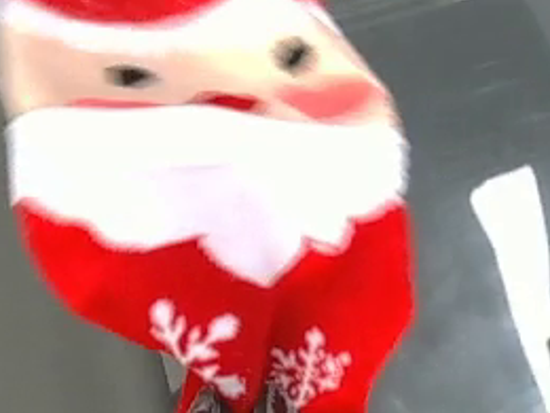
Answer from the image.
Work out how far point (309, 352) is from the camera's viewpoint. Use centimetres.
13.1
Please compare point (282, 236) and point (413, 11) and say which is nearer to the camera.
point (282, 236)
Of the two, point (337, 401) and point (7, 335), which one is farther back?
point (7, 335)
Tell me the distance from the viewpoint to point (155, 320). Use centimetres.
12.5
